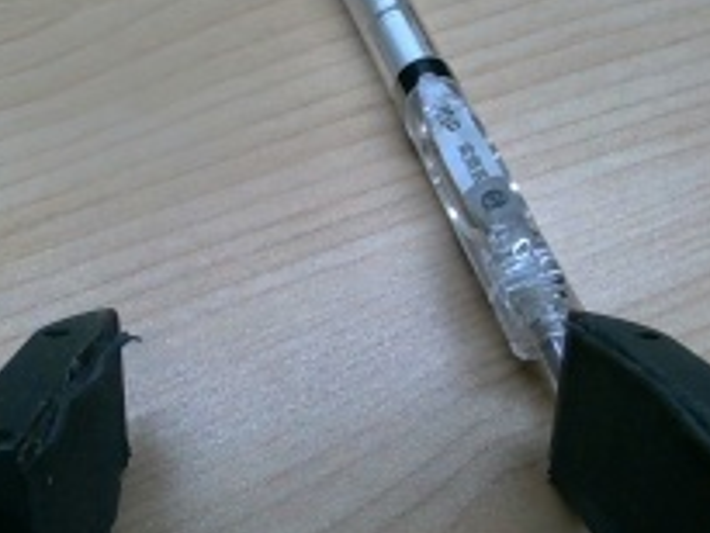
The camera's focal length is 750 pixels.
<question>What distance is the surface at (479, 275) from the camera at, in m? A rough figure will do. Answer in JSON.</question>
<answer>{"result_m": 0.12}</answer>
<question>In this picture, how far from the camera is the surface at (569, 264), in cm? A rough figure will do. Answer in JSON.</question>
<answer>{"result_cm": 13}</answer>
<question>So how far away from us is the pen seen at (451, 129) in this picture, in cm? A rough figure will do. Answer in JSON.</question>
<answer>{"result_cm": 13}</answer>
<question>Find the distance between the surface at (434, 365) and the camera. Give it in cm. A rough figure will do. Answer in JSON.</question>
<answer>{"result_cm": 12}</answer>
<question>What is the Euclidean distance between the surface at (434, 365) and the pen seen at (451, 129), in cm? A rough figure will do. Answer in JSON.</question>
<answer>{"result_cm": 4}</answer>
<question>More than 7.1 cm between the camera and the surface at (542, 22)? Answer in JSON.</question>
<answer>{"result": true}</answer>
